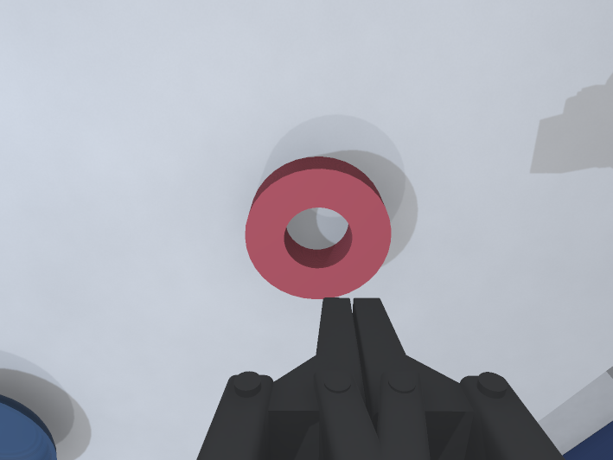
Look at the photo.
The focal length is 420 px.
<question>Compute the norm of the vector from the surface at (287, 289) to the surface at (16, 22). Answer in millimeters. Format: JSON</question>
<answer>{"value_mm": 163}</answer>
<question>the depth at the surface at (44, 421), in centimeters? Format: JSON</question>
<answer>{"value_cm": 27.7}</answer>
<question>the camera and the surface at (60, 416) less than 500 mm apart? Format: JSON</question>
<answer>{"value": true}</answer>
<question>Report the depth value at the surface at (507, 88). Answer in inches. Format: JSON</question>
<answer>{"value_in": 7.3}</answer>
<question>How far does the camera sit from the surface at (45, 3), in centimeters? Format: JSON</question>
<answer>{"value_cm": 17.0}</answer>
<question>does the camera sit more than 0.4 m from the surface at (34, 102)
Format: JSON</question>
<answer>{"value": false}</answer>
